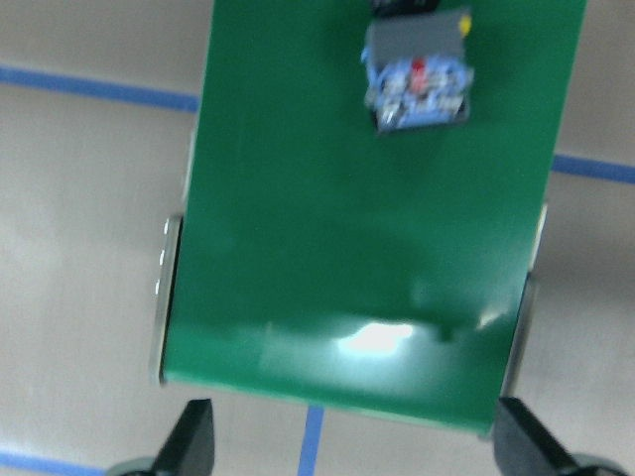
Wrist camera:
Depth reading at point (387, 188), in metres? Number only.
0.203
Range to point (536, 235), in metres? Number only.
0.204
What distance is there between point (387, 188) and point (527, 253), in metres? Number only.
0.069
Less than 0.5 m between the lens and point (112, 373)?
Yes
how far away is point (491, 82) from the camera in this shot
In metres, please. Number only.
0.196
